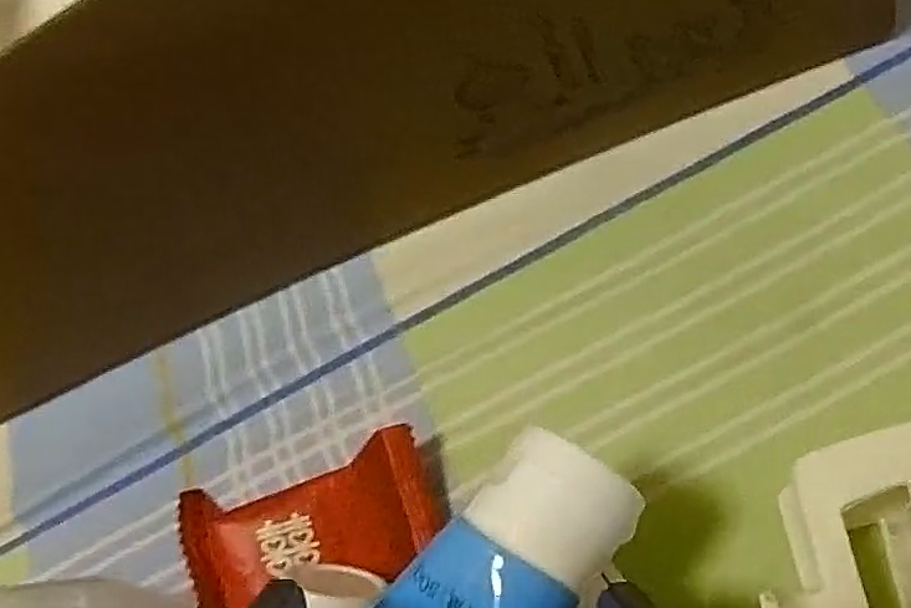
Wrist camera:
- the red candy wrapper observed depth: 0.218 m
- the white cap at (551, 505) est. width: 0.026 m
- lens-to-white cap at (551, 505) distance: 0.158 m
